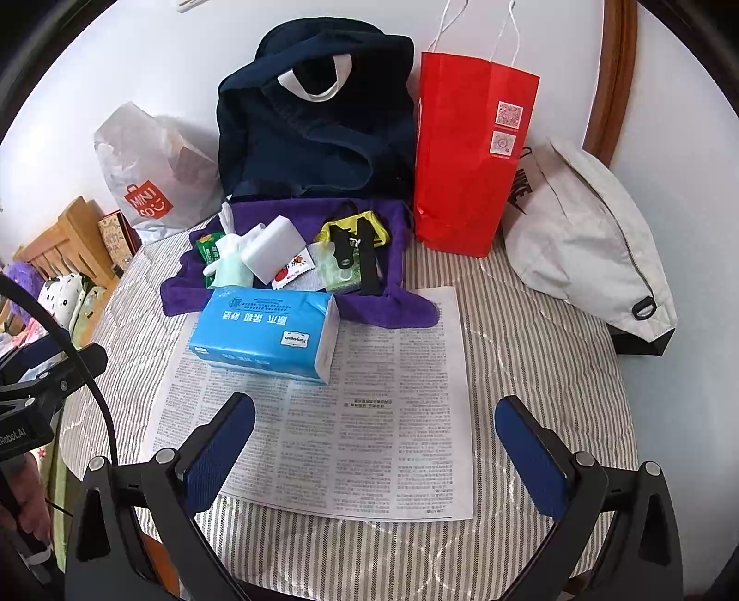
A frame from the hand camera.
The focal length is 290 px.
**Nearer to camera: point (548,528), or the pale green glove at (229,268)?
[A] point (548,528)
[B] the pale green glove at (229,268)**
[A] point (548,528)

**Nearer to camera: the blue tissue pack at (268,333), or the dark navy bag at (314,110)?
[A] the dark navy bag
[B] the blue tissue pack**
[B] the blue tissue pack

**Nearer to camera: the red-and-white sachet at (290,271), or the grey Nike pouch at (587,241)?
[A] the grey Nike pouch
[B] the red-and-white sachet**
[A] the grey Nike pouch

